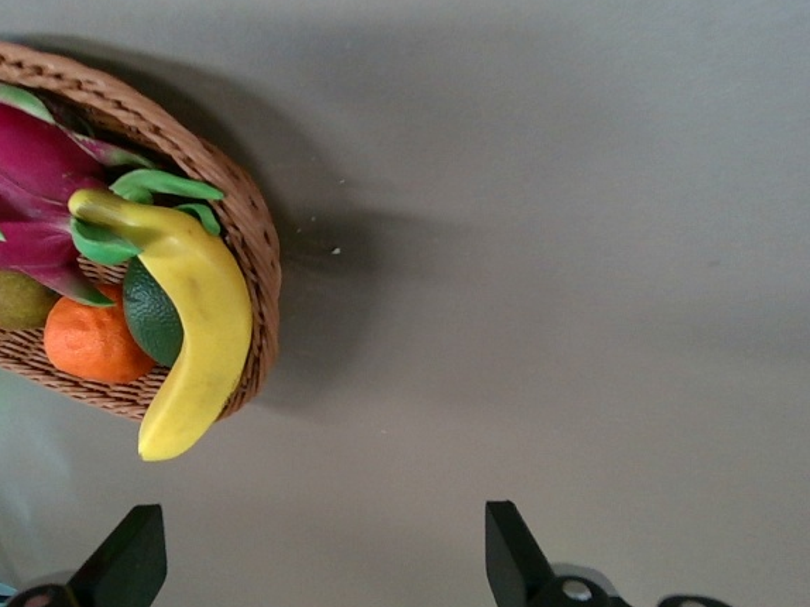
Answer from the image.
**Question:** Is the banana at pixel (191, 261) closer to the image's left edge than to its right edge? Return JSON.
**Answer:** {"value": "yes"}

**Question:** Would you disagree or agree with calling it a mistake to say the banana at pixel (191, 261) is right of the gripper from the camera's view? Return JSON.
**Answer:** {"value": "agree"}

